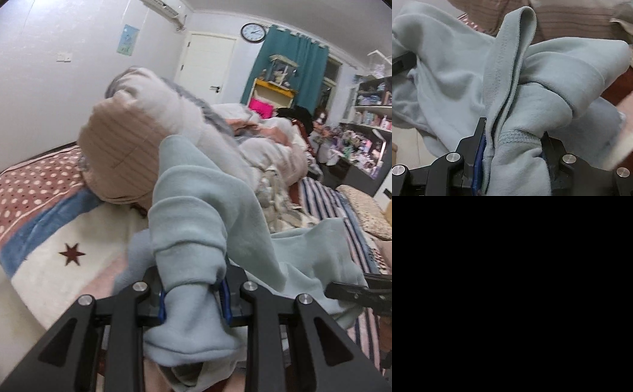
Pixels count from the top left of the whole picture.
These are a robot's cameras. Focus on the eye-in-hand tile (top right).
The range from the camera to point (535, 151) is 86 mm.
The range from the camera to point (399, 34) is 188 mm.
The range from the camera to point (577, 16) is 302 mm.
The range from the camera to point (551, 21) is 343 mm.
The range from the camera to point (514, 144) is 85 mm.
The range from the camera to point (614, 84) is 297 mm.
